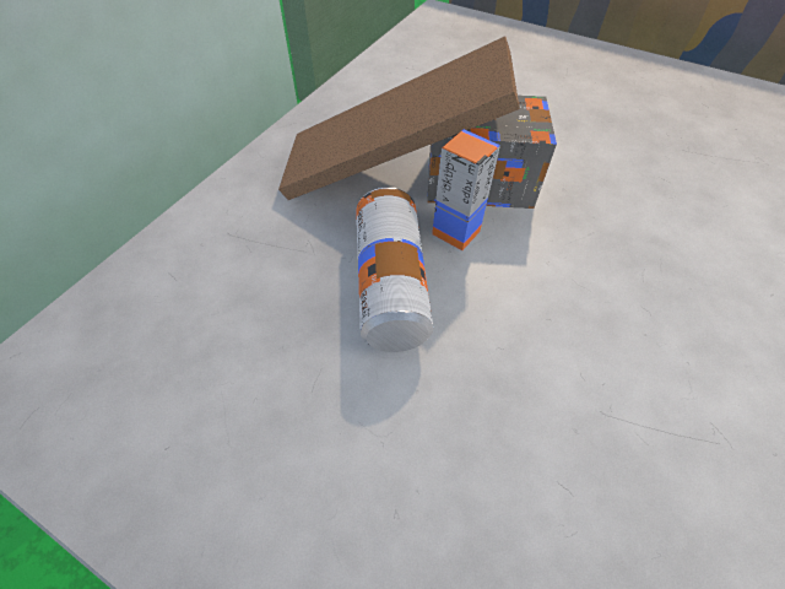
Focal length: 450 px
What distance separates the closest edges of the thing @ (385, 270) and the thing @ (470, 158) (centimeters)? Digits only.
1.6

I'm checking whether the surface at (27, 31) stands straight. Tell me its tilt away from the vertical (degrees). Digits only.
0

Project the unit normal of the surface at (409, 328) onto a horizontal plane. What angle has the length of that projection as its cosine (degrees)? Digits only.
0

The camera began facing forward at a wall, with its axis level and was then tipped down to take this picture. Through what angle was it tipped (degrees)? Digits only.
54

